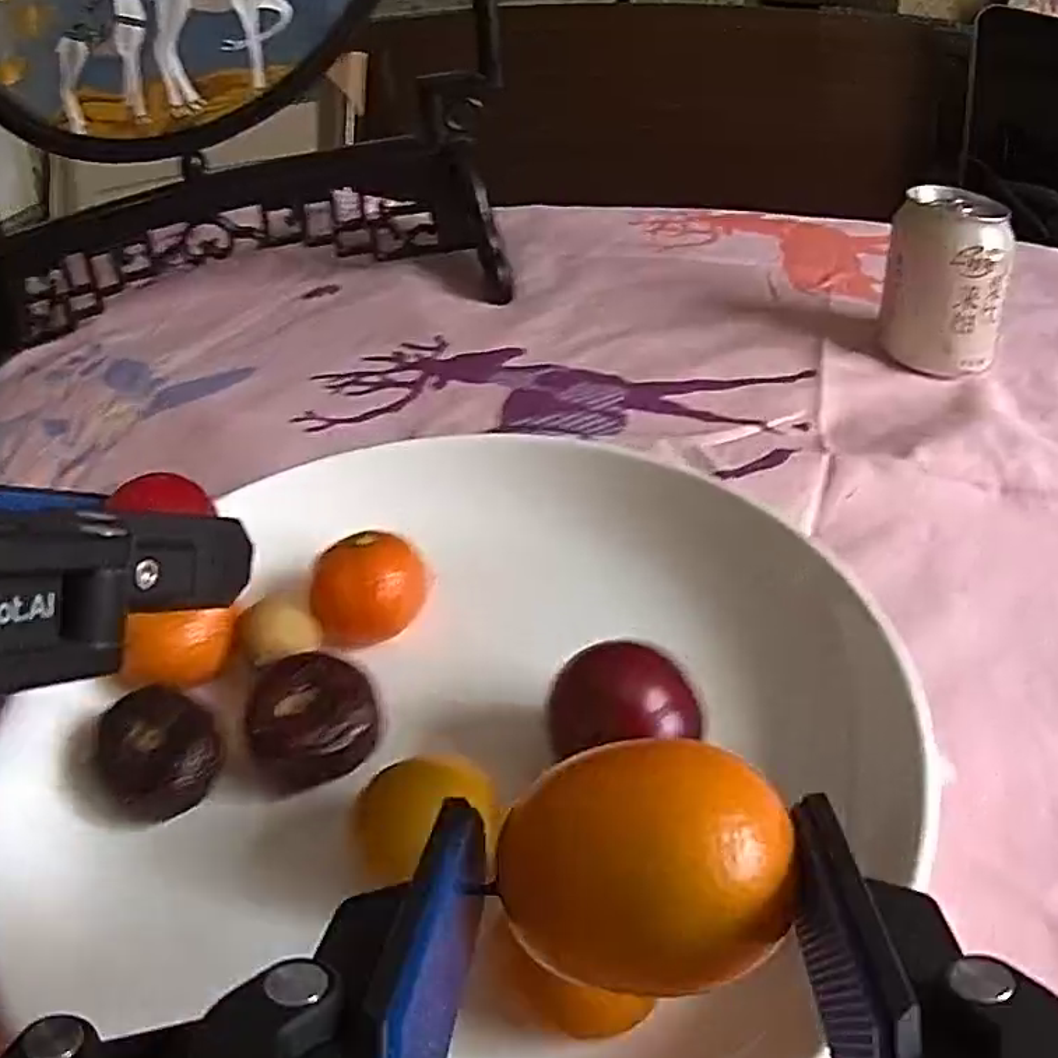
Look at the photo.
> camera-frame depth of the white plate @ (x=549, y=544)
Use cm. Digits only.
28.7
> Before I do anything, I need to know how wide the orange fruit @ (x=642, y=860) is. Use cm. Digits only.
3.9
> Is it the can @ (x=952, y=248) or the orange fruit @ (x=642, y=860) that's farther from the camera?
can
